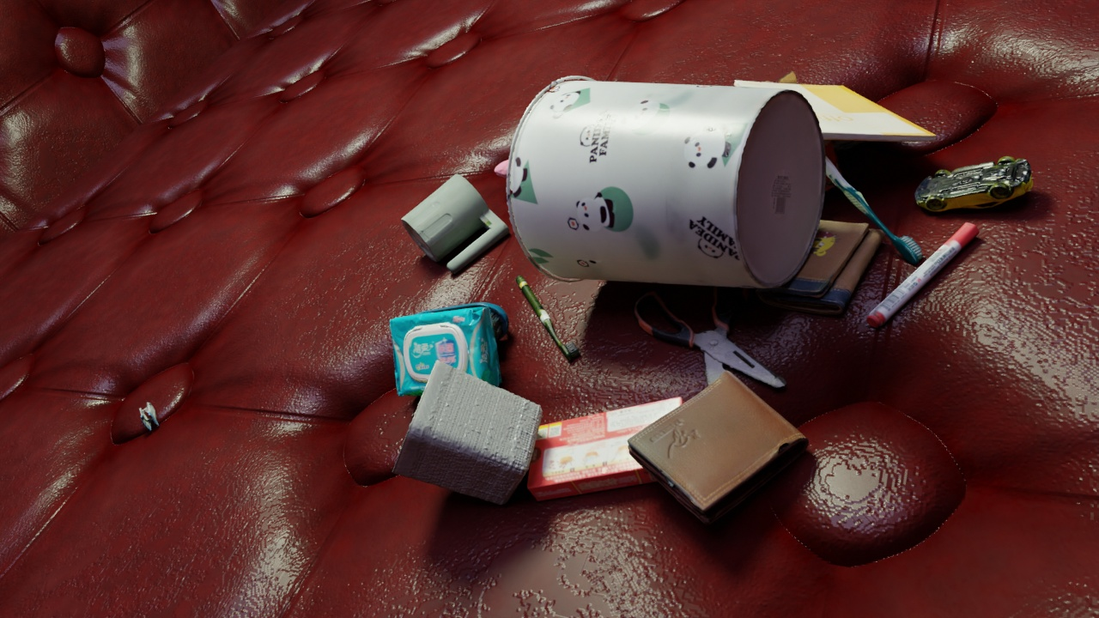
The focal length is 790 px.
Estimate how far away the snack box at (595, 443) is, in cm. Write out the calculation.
Opposite edges: (537, 433), (682, 403)
Physical size: about 13.8 cm
Size in the image = sqrt((682 - 537)^2 + (433 - 403)^2) = 148 px
Depth = focal length * physical size / size in the image = 790 * 13.8 / 148 = 73.7 cm
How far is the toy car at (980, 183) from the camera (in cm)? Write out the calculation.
Opposite edges: (915, 198), (1032, 174)
Physical size: about 11.9 cm
Size in the image = sqrt((1032 - 915)^2 + (198 - 174)^2) = 119 px
Depth = focal length * physical size / size in the image = 790 * 11.9 / 119 = 79.0 cm
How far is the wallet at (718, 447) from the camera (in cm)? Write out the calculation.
Opposite edges: (666, 490), (769, 405)
Physical size: about 11.3 cm
Size in the image = sqrt((769 - 666)^2 + (490 - 405)^2) = 134 px
Depth = focal length * physical size / size in the image = 790 * 11.3 / 134 = 66.6 cm
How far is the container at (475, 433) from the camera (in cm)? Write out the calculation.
Opposite edges: (413, 415), (531, 461)
Physical size: about 12.0 cm
Size in the image = sqrt((531 - 413)^2 + (461 - 415)^2) = 127 px
Depth = focal length * physical size / size in the image = 790 * 12.0 / 127 = 74.6 cm
